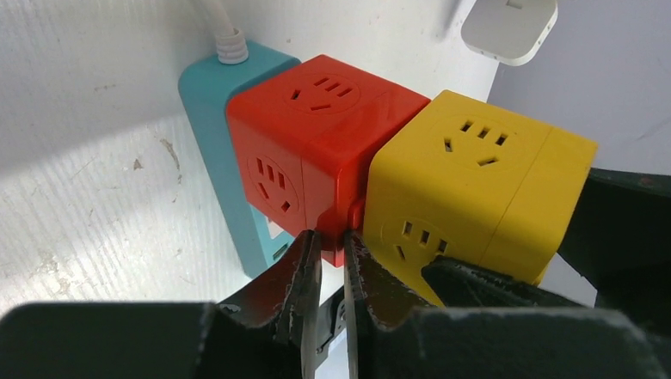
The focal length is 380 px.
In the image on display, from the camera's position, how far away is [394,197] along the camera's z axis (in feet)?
0.416

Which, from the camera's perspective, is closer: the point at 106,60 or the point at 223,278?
the point at 106,60

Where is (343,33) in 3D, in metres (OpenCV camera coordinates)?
(0.005, -0.095, 0.228)

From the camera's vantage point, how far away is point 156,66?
0.463ft

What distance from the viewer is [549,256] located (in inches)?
3.97

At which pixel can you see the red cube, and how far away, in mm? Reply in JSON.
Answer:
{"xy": [308, 146], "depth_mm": 132}

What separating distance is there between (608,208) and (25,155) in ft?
0.691

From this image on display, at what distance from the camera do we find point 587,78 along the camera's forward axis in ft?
1.675

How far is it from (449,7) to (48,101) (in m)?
0.300

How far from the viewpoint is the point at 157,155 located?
0.159m

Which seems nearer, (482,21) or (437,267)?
(437,267)

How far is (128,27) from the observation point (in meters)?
0.128

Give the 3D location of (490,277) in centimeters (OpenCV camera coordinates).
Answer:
(4.6, 2.6, 11.1)

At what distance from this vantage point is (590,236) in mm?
152

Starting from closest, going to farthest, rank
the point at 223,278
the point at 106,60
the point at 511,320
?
the point at 511,320 < the point at 106,60 < the point at 223,278

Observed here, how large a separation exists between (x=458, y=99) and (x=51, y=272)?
6.97 inches

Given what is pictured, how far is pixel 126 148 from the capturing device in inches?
5.81

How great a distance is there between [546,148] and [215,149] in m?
0.133
